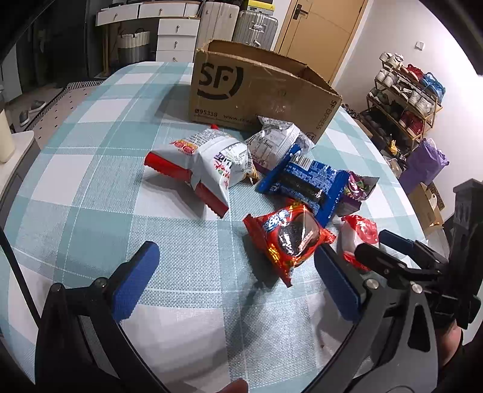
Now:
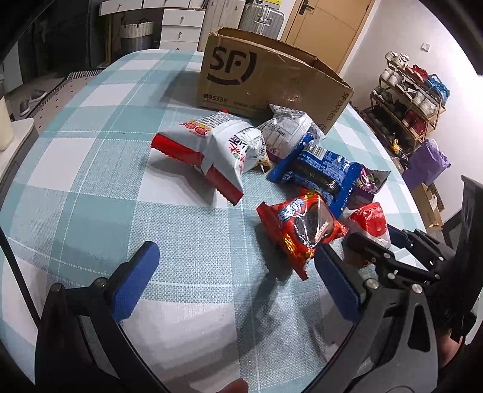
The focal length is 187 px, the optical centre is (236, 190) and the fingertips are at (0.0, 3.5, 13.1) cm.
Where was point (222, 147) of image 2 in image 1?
[207, 165]
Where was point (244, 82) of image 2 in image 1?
[232, 96]
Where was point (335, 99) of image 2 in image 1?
[324, 108]
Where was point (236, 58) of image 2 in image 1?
[223, 73]
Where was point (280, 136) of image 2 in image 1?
[268, 149]
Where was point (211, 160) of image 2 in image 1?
[199, 177]
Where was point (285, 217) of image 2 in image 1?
[269, 228]
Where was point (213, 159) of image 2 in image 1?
[201, 176]
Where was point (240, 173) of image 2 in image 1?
[226, 187]
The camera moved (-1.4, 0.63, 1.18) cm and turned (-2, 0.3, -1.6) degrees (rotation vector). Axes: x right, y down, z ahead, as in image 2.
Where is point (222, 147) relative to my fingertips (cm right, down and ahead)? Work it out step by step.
Same point in image 1: (207, 165)
Lens distortion: small
Corrected for the turn = (207, 165) rotated by (2, -0.3, 1.6) degrees = (207, 157)
Shift in x = 207 − 222 = -15 px
Pixels from centre = 207 − 236 = -29 px
Depth = (focal length × move right − pixels from centre × move ahead) / shift = (187 × (-1.4) − (-29) × 1.18) / (-15) = (-261.8 − (-34.22)) / (-15) = -227.58 / (-15) = 15.2 cm
Right of the camera = (x − centre x) × depth / focal length = (222 − 236) × 15.2 / 187 = -1.1 cm
Down from the camera = (y − centre y) × depth / focal length = (147 − 190) × 15.2 / 187 = -3.5 cm
Offset = (right, down, depth) − fingertips = (-1.1, -3.5, 15.2) − (0.0, 3.5, 13.1) = (-1.1, -7.0, 2.1) cm
Between the fingers? no
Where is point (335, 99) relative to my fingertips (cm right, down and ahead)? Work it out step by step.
Same point in image 1: (324, 108)
Lens distortion: too large to triangulate
Depth ≈ 23.5 cm
Right of the camera ≈ 15.4 cm
Down from the camera ≈ -14.1 cm
Offset = (right, down, depth) − fingertips = (15.4, -14.1, 23.5) − (0.0, 3.5, 13.1) = (15.4, -17.6, 10.4) cm
Between the fingers? no
